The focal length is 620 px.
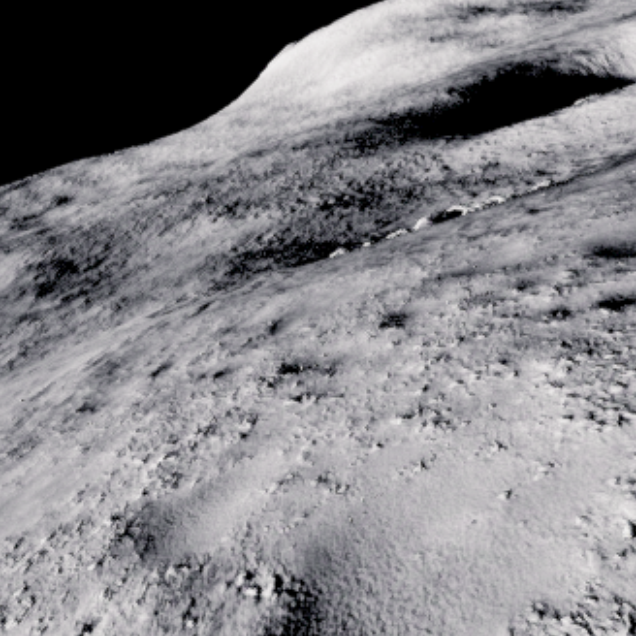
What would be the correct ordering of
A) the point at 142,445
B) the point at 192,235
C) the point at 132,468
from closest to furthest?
the point at 132,468, the point at 142,445, the point at 192,235

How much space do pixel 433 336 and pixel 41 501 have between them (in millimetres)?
3414

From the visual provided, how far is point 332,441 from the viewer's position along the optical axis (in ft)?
12.4

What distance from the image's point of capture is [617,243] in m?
5.16

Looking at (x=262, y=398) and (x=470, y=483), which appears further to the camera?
(x=262, y=398)

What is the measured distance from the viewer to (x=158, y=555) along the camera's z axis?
3384 millimetres

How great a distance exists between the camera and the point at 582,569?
1.94 meters

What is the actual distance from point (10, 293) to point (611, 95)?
190 ft

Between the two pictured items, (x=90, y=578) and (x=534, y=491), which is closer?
(x=534, y=491)

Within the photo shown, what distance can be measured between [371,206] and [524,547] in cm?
4659

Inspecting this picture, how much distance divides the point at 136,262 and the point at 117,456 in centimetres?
5424

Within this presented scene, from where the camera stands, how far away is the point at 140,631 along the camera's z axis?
2.81 metres

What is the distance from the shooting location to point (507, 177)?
41.5 metres

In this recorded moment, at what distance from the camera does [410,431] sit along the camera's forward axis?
3.45m

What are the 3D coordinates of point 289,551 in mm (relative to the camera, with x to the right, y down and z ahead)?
(-117, 968, 2833)

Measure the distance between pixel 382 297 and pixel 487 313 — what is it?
2.23m

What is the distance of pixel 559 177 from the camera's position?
105ft

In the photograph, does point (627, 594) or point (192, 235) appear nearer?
point (627, 594)

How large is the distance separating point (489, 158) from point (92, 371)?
4512cm

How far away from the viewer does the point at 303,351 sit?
20.0ft

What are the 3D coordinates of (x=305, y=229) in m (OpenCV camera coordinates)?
(-0.91, -6.82, 45.74)

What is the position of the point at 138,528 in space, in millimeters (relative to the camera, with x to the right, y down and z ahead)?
(-1035, 1178, 3840)

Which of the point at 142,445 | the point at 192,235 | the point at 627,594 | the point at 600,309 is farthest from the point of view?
the point at 192,235
